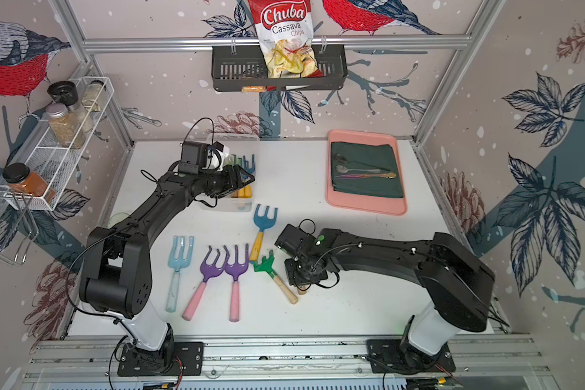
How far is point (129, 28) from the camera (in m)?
0.929
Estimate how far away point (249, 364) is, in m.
0.740
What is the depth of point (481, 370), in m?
0.728
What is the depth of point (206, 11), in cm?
91.4
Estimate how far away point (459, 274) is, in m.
0.486
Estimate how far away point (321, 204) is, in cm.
103.5
